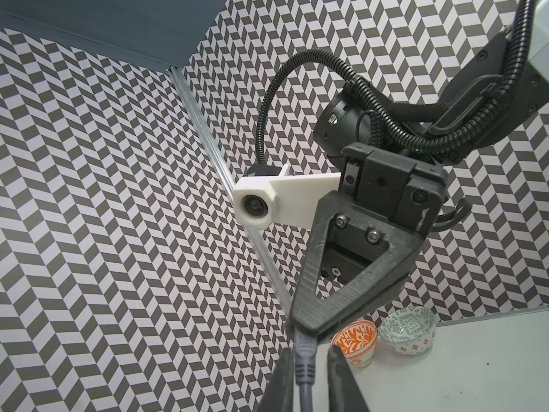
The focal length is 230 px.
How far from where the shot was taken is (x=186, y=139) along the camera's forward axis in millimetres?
727

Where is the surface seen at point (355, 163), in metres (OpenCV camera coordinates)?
(0.053, -0.025, 0.146)

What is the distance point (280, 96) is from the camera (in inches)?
24.31

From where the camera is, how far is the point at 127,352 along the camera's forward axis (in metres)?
0.440

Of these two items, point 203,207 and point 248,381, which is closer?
point 248,381

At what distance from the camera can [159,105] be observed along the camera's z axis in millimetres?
708

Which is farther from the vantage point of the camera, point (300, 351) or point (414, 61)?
point (414, 61)

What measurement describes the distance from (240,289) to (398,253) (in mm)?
587

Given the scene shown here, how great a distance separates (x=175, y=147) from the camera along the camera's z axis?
688mm

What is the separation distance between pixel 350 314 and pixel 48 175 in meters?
0.583

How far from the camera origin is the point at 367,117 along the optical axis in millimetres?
183

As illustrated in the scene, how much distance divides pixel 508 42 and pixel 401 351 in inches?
18.58

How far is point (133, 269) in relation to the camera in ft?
1.650

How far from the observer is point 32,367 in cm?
36.6

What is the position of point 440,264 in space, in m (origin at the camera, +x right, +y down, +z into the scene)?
(0.382, 0.125, 0.485)

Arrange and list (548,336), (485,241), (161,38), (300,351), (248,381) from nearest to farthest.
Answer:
(300,351) → (548,336) → (485,241) → (248,381) → (161,38)

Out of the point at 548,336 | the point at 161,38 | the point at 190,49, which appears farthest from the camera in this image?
the point at 190,49

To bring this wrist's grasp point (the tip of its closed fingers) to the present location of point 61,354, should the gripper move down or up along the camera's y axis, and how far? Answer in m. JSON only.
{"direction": "down", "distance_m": 0.164}

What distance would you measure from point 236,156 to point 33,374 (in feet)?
1.867

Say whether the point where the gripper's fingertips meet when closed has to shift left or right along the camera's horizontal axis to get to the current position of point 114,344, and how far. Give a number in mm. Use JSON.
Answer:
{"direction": "left", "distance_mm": 296}

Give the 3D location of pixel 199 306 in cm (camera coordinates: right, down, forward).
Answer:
(-17.4, 22.7, 55.7)

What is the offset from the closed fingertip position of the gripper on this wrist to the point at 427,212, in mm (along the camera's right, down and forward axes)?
(75, -53, 30)

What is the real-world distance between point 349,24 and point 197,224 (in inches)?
22.13

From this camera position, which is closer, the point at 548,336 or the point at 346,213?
the point at 346,213

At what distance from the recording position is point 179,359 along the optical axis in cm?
48.5

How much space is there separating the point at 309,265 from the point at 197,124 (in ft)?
2.415

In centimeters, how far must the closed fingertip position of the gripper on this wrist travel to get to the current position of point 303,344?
0.5
